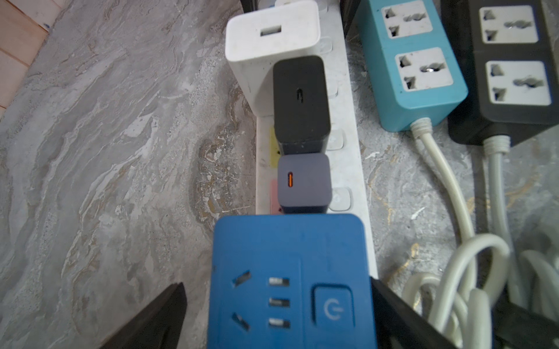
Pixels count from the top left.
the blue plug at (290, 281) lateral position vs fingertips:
0.006 m right
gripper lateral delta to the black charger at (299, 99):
0.013 m right
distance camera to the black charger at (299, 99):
0.105 m
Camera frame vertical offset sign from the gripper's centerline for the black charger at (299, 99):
Up
